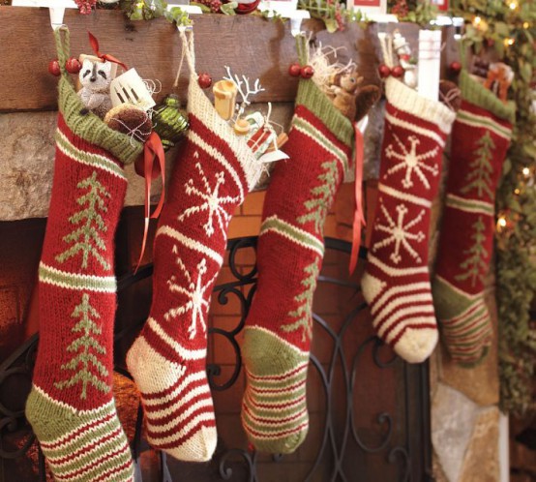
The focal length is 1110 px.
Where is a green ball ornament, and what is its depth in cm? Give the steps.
Pixel: (169, 121)
Edge pixels: (169, 94), (170, 147)
Size in pixels = sqrt((170 - 169)**2 + (147 - 94)**2) = 53 px
Physical size ~ 7.6 cm
Distance = focal length * physical size / size in pixels = 1110 * 7.6 / 53 = 159.2 cm
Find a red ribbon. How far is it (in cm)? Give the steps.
Pixel: (359, 198)
Edge pixels: (351, 272), (355, 123)
Size in pixels = sqrt((355 - 351)**2 + (272 - 123)**2) = 149 px
Physical size ~ 23.8 cm
Distance = focal length * physical size / size in pixels = 1110 * 23.8 / 149 = 177.3 cm
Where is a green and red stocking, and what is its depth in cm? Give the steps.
Pixel: (291, 271)
Edge pixels: (265, 451), (303, 39)
Size in pixels = sqrt((303 - 265)**2 + (451 - 39)**2) = 414 px
Physical size ~ 64.4 cm
Distance = focal length * physical size / size in pixels = 1110 * 64.4 / 414 = 172.7 cm
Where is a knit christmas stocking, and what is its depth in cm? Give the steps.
Pixel: (188, 283)
Edge pixels: (167, 451), (185, 39)
Size in pixels = sqrt((185 - 167)**2 + (451 - 39)**2) = 412 px
Physical size ~ 59.4 cm
Distance = focal length * physical size / size in pixels = 1110 * 59.4 / 412 = 160.0 cm
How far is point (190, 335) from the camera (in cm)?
159.5
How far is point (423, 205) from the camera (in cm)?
185.1
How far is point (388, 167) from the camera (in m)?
1.85
